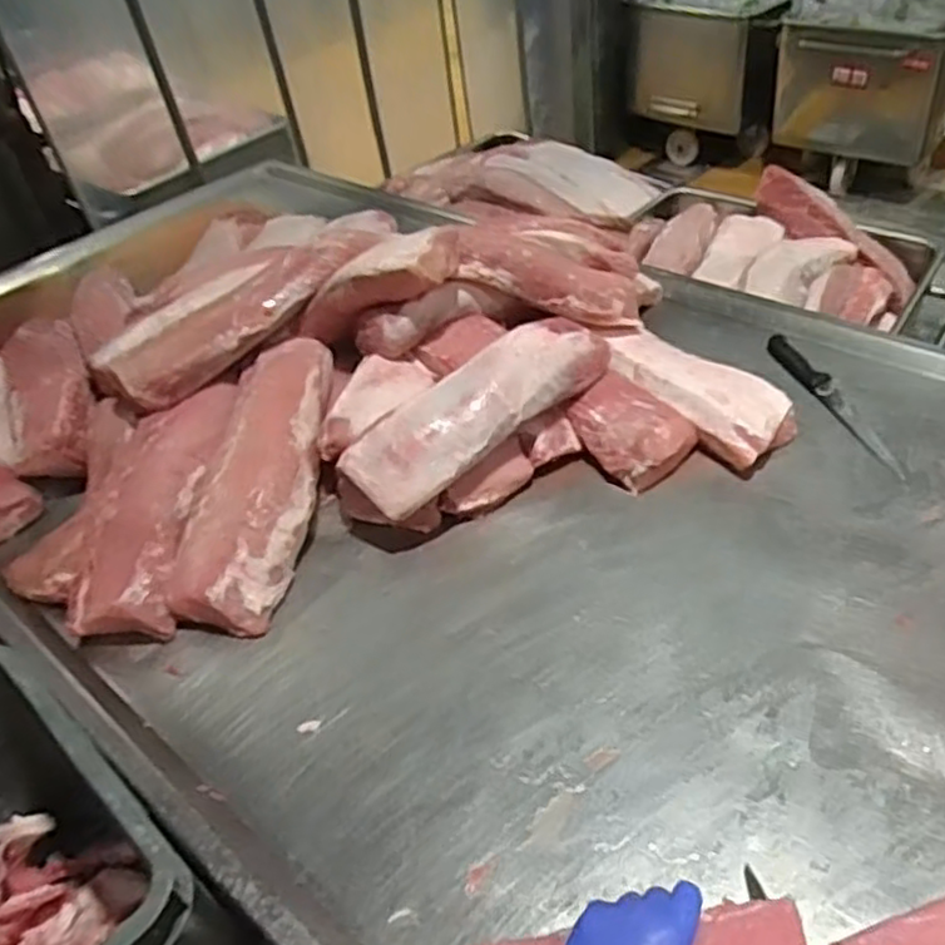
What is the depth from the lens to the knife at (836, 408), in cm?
119.4
